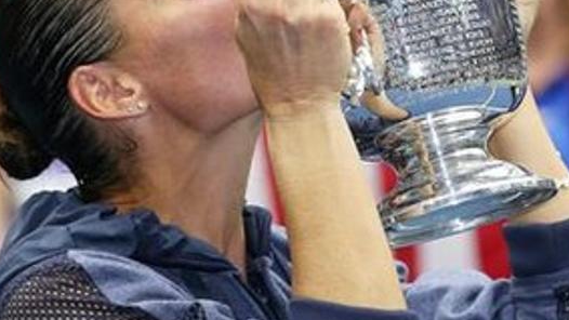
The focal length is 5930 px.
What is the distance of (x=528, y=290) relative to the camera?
5.94 m

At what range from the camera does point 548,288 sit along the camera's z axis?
5.92 meters

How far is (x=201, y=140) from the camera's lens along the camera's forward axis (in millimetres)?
5600

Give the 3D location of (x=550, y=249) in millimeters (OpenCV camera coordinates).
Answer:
(265, 89, 5920)

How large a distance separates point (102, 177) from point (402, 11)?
35 cm

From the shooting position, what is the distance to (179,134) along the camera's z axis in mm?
5592

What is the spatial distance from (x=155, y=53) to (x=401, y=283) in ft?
1.17

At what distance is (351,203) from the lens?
17.2ft

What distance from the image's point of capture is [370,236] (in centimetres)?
524

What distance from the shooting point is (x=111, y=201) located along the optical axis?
18.6 feet

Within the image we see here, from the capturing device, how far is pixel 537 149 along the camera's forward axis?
5.96 m

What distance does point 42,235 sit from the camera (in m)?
5.53

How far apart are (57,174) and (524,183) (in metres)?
1.90

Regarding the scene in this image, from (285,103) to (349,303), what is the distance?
0.20 m

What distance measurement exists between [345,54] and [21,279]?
37cm

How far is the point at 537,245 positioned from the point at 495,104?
0.99ft

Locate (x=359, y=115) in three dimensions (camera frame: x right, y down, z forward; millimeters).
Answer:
(72, -43, 5677)

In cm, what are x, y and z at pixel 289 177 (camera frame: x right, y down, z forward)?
(0, 2, 526)
